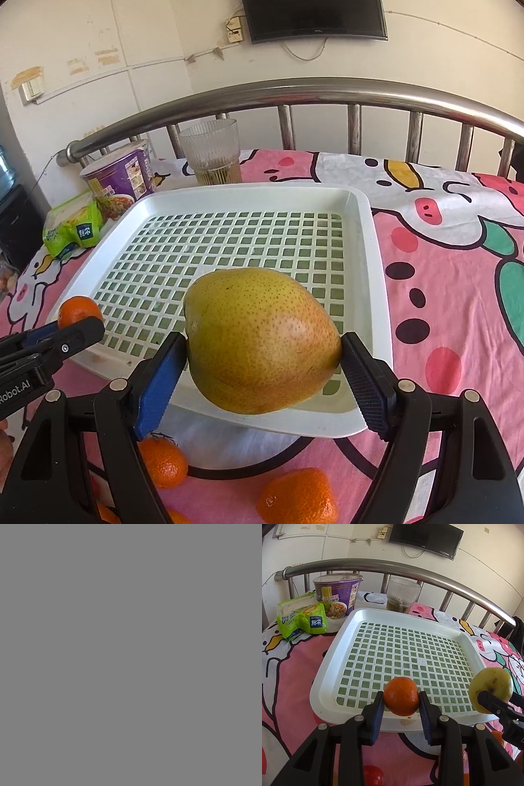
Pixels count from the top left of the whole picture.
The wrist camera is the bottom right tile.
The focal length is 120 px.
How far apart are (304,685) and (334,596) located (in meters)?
0.201

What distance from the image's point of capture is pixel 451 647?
286 millimetres

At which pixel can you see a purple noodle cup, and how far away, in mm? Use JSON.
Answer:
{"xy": [336, 594], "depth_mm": 240}

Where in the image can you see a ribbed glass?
(402, 593)

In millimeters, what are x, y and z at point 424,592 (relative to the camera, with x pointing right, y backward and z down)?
(384, -1400, -794)

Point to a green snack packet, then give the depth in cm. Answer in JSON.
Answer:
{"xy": [302, 619], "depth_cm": 19.7}

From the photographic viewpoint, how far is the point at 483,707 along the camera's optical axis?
118 mm

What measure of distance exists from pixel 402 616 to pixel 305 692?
25.6 cm

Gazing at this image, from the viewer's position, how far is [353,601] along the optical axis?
0.294m

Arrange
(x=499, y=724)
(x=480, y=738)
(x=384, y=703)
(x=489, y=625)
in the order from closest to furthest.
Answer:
(x=480, y=738), (x=384, y=703), (x=499, y=724), (x=489, y=625)

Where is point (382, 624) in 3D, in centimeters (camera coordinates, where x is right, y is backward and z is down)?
(-2.6, -28.9, -7.2)

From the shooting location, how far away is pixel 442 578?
424 millimetres

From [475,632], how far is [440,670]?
0.362 metres

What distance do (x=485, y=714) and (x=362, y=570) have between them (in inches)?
23.70

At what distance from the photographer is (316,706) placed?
11.1 centimetres

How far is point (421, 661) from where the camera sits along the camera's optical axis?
0.228m

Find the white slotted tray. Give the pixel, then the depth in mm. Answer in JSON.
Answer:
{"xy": [336, 653], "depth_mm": 176}

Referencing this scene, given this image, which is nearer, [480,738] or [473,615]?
[480,738]

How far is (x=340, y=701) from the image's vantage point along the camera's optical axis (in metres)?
0.146

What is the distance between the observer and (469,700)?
0.183 meters

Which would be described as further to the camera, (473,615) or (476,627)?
(473,615)
